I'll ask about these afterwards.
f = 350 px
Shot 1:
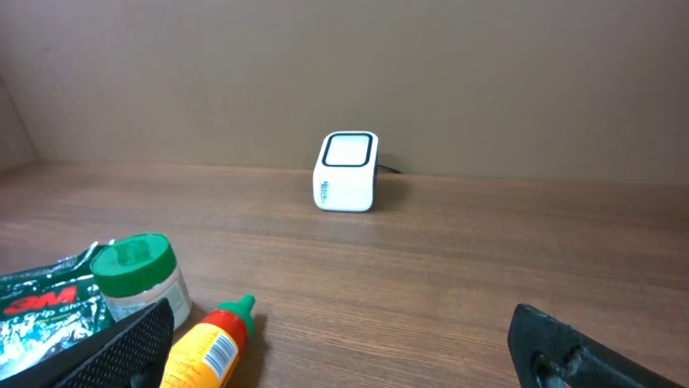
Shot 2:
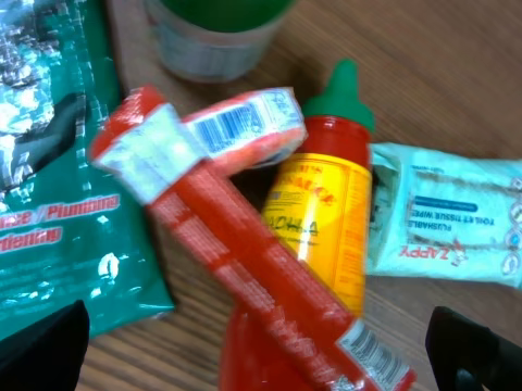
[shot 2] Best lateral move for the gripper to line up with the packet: right.
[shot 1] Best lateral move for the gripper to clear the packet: right.
